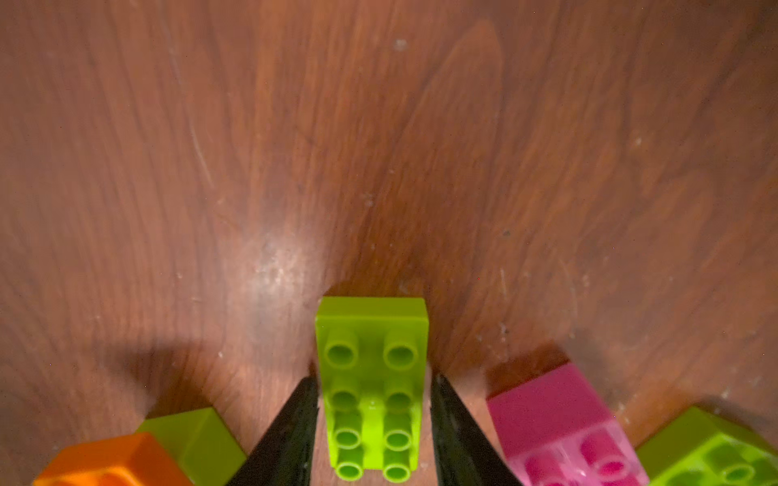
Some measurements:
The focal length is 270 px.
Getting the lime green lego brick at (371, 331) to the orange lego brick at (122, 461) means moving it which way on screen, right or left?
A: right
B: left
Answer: B: left
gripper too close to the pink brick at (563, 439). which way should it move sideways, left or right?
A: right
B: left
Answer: B: left
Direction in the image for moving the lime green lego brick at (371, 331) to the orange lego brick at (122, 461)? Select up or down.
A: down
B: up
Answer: A: down
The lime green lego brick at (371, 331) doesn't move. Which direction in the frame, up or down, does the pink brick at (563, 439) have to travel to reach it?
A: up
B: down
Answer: A: up
